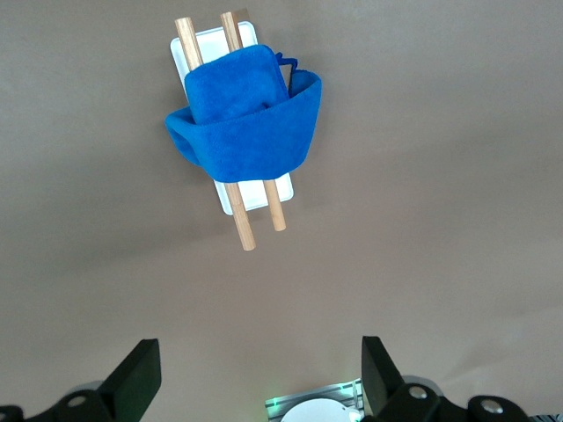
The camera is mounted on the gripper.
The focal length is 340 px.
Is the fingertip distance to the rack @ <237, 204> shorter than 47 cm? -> yes
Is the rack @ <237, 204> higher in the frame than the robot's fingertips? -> yes
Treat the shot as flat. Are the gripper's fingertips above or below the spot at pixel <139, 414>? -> above
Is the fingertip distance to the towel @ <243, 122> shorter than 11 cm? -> no
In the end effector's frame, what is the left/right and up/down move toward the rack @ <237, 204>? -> left by 4.0 cm, then up by 5.5 cm
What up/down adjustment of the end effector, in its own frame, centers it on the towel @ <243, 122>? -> up by 13.7 cm
